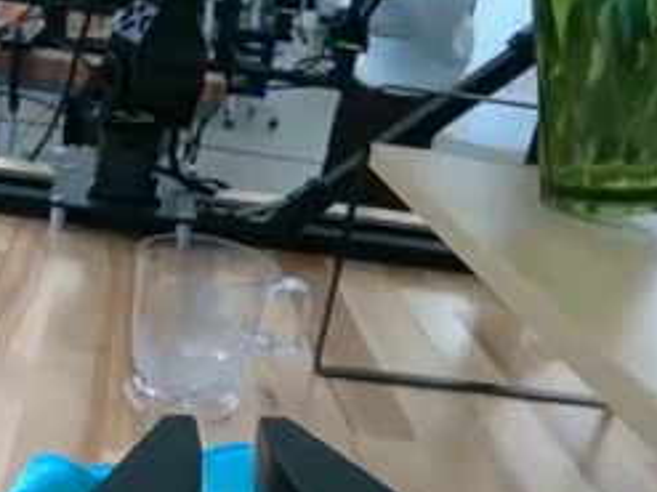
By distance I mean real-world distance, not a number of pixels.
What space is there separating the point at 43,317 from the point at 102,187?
0.22 meters

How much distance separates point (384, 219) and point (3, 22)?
1377 mm

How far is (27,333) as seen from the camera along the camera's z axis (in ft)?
1.68

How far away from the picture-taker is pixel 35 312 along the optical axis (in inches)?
21.41

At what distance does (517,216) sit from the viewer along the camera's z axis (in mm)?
407

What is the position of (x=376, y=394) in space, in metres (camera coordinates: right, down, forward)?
(0.027, 0.092, 0.541)

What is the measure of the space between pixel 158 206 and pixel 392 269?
0.21 metres

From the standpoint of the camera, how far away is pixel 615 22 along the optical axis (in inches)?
16.35

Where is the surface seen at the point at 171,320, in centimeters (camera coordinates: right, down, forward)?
(-8.6, 4.0, 46.0)

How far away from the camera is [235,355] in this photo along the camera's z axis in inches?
18.57

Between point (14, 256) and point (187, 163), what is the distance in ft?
0.67

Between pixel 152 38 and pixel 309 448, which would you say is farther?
pixel 152 38

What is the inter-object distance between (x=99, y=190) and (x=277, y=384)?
0.30m

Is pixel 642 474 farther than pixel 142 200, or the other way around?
pixel 142 200

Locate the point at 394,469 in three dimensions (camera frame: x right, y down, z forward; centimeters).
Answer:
(3.3, 11.8, 46.3)

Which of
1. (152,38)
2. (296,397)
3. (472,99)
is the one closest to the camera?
(296,397)

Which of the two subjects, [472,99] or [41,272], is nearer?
[41,272]

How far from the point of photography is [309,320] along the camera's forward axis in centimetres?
63.2

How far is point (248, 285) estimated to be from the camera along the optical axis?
47.5 cm

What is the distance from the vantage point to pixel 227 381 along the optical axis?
18.82 inches

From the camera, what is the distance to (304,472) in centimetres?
8.7

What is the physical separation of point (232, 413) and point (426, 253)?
0.37 m

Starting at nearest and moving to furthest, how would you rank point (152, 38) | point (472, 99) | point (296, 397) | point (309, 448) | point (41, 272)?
point (309, 448) < point (296, 397) < point (41, 272) < point (152, 38) < point (472, 99)
